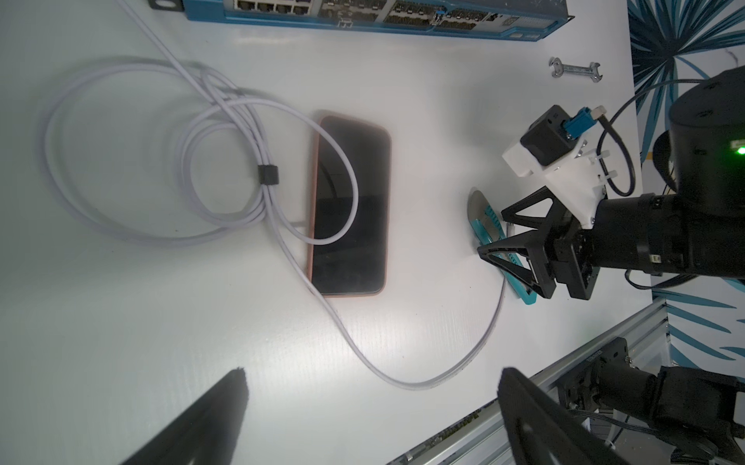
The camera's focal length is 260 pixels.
fingers to the phone at 345,264 forward along the approach axis: 13.1 centimetres
the phone at 345,264 lateral position vs fingertips: 2.3 centimetres to the left
